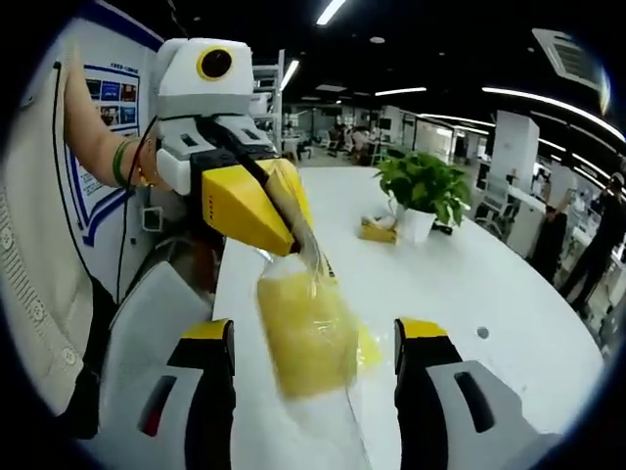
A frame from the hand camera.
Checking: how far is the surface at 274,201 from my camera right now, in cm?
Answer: 8.5 cm
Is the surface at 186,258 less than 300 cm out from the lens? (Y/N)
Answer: Y
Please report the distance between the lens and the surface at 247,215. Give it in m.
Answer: 0.076 m
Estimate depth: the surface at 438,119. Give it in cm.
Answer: 478.1 cm
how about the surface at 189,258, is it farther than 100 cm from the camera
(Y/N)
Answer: Y
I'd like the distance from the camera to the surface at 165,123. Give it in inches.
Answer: 3.9 in
